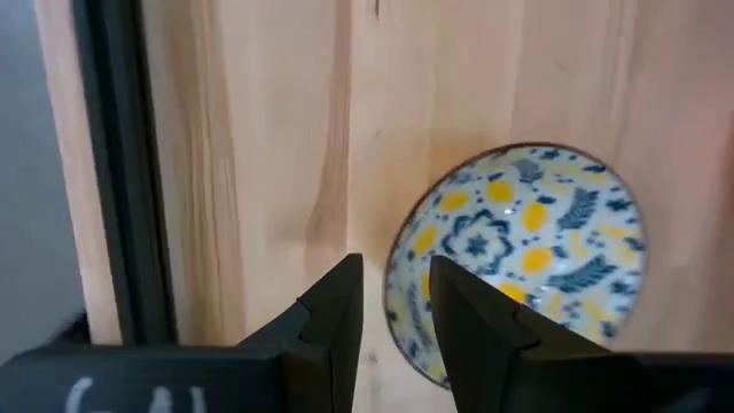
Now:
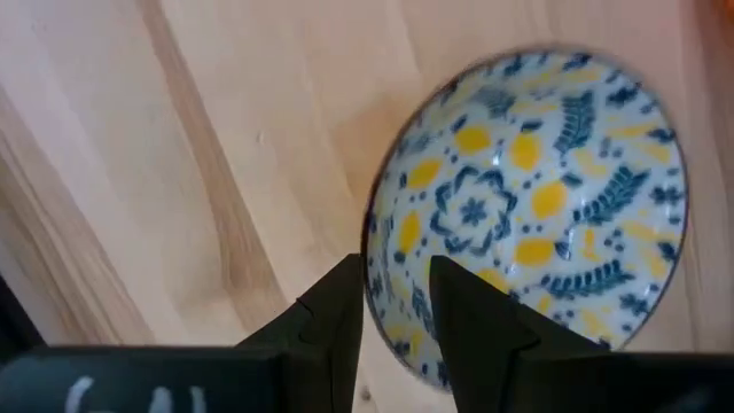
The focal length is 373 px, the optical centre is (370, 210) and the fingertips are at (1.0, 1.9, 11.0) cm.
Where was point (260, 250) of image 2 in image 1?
[344, 217]
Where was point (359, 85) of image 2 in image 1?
[464, 121]
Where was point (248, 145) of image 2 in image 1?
[369, 135]
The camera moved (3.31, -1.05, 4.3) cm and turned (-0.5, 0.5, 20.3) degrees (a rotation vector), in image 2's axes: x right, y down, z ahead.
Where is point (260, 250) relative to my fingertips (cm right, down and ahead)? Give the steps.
Same point in image 1: (344, 217)
Lens distortion: small
Without the rotation = (344, 217) rotated by (0.5, -0.5, -20.3) degrees = (344, 223)
Parallax in x = 344 - 260 = 84 px
Pixels from centre = 344 - 370 = -26 px
Depth = (focal length × move right - pixels from centre × move ahead) / parallax = (373 × 3.31 - (-26) × 4.3) / 84 = (1234.63 - (-111.8)) / 84 = 1346.43 / 84 = 16.0 cm
Right of the camera = (x - centre x) × depth / focal length = (260 - 370) × 16.0 / 373 = -4.7 cm
Down from the camera = (y - centre y) × depth / focal length = (250 - 210) × 16.0 / 373 = 1.7 cm
Offset = (right, down, depth) - fingertips = (-4.7, 1.7, 16.0) - (1.0, 1.9, 11.0) = (-5.7, -0.2, 5.0) cm
Between the fingers? no
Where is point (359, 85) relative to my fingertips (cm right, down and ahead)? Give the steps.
Same point in image 1: (464, 121)
Lens distortion: small
Without the rotation = (464, 121) rotated by (0.5, -0.5, -20.3) degrees = (424, 91)
Parallax in x = 424 - 359 = 65 px
Pixels from centre = 424 - 370 = 54 px
Depth = (focal length × move right - pixels from centre × move ahead) / parallax = (373 × 3.31 - 54 × 4.3) / 65 = (1234.63 - 232.2) / 65 = 1002.43 / 65 = 15.4 cm
Right of the camera = (x - centre x) × depth / focal length = (359 - 370) × 15.4 / 373 = -0.5 cm
Down from the camera = (y - centre y) × depth / focal length = (85 - 210) × 15.4 / 373 = -5.2 cm
Offset = (right, down, depth) - fingertips = (-0.5, -5.2, 15.4) - (1.0, 1.9, 11.0) = (-1.5, -7.1, 4.4) cm
Between the fingers? no
